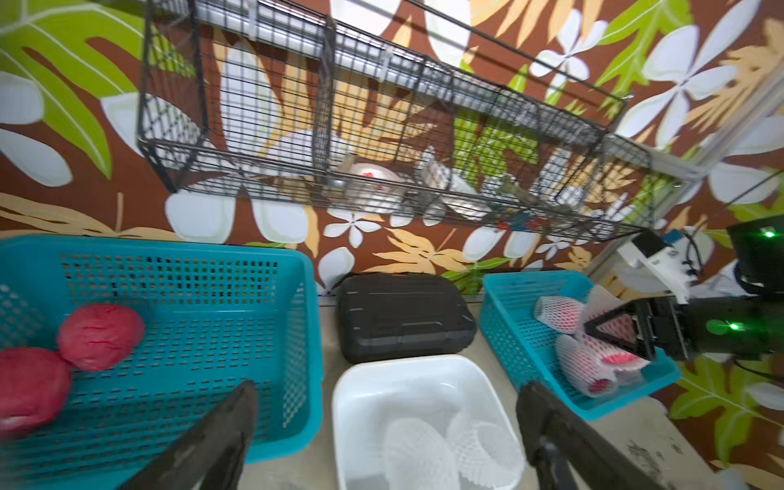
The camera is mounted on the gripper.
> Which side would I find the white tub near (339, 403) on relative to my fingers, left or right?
left
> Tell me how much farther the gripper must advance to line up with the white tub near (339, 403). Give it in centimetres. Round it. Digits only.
16
